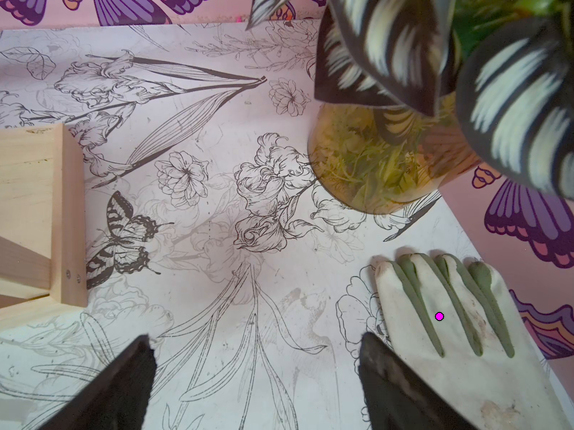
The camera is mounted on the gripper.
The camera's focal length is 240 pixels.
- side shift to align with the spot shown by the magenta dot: right: 0.169m
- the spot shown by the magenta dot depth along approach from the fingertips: 0.098m
